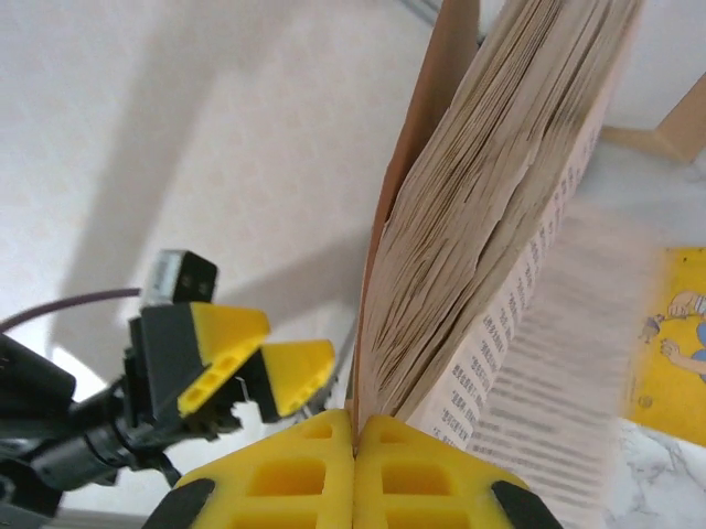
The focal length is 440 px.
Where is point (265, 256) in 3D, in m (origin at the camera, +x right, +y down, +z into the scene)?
(-0.146, -0.020, 0.723)

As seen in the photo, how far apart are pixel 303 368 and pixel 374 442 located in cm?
25.4

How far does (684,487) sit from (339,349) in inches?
22.86

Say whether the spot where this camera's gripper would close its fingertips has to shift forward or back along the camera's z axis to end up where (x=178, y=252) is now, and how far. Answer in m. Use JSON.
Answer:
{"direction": "forward", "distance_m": 0.211}

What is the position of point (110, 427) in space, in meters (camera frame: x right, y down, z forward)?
(-0.148, 0.097, 0.263)

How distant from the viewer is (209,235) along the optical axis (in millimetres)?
679

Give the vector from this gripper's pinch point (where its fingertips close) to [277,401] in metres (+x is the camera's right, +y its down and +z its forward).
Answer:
(-0.056, 0.063, 0.226)

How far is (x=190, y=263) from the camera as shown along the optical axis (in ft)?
1.01

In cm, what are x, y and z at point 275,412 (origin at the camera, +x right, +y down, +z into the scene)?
(-5.7, 10.6, 31.7)

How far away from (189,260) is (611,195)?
39.1 cm

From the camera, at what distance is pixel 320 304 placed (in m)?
0.78

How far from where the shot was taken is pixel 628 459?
0.33m

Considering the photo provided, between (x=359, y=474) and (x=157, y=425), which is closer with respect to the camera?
(x=359, y=474)

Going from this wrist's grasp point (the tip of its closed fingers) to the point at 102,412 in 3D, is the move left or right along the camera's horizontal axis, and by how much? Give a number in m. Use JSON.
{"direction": "left", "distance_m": 0.158}

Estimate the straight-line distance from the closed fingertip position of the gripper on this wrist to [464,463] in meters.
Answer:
0.03

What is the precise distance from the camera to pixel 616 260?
15.30 inches

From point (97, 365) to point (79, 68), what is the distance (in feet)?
1.34

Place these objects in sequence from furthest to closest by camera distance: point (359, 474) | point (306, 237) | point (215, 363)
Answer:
point (306, 237), point (215, 363), point (359, 474)

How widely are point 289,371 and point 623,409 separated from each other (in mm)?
256

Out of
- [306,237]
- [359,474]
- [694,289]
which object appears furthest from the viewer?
[306,237]

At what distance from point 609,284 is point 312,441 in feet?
1.28

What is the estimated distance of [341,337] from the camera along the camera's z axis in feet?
2.68

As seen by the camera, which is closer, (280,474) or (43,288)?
(280,474)

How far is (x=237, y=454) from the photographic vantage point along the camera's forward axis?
0.237 ft

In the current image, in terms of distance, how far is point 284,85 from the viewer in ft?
2.22

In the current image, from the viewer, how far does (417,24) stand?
74.3 cm

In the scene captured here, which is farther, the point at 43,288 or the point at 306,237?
the point at 306,237
